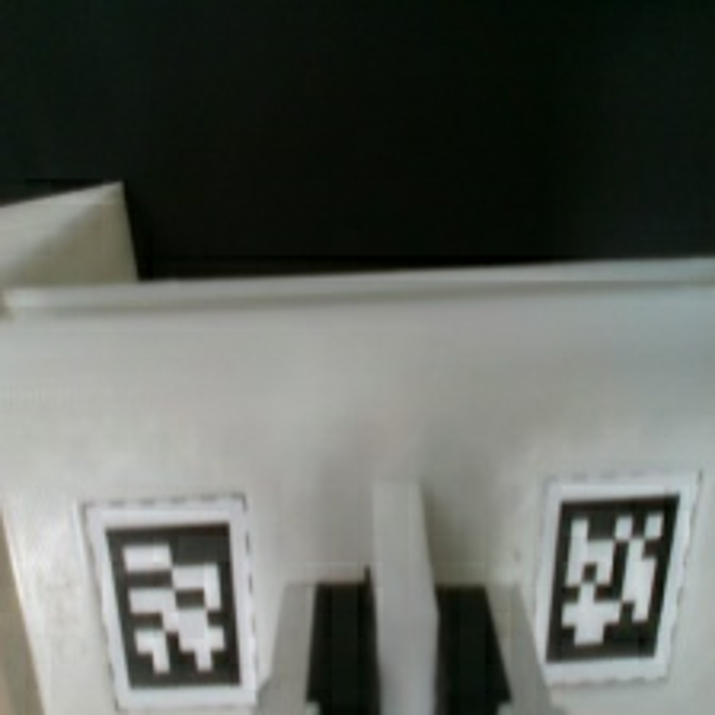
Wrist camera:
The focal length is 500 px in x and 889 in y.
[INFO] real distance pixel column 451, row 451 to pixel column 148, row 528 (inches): 2.6
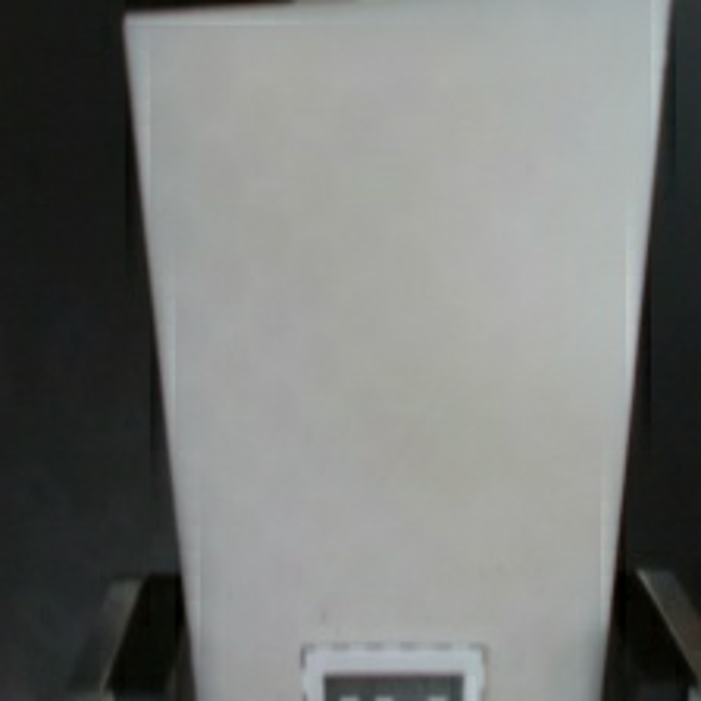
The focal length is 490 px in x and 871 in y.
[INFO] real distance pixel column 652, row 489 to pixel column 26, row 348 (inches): 13.3
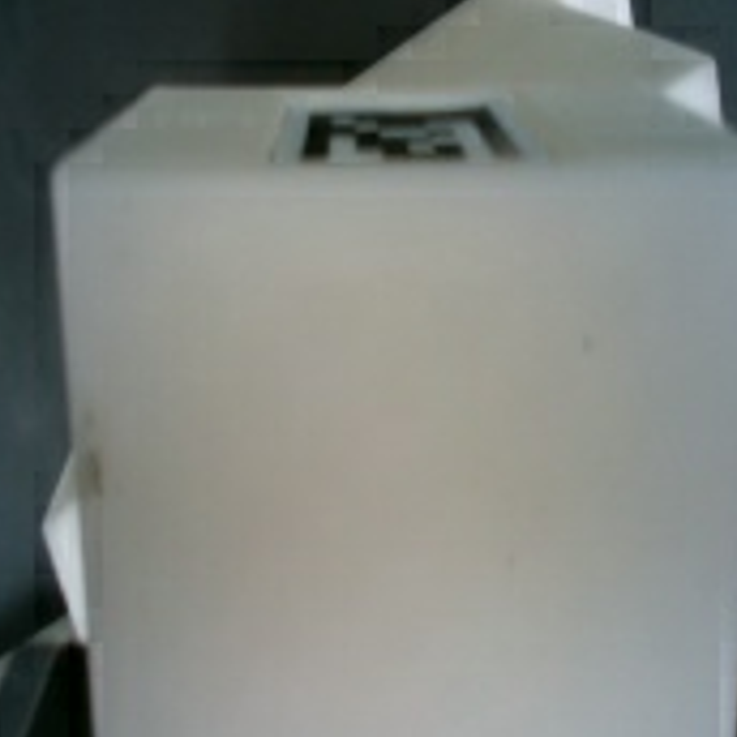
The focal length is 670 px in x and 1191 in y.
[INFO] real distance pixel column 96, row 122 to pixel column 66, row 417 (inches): 2.6
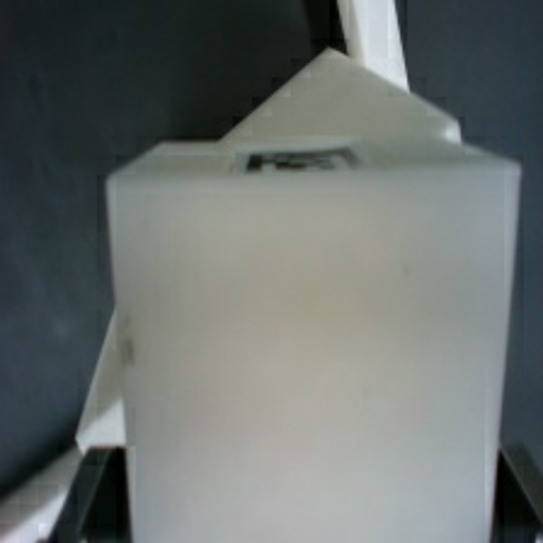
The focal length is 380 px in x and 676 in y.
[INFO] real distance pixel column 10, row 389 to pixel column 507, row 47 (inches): 13.4
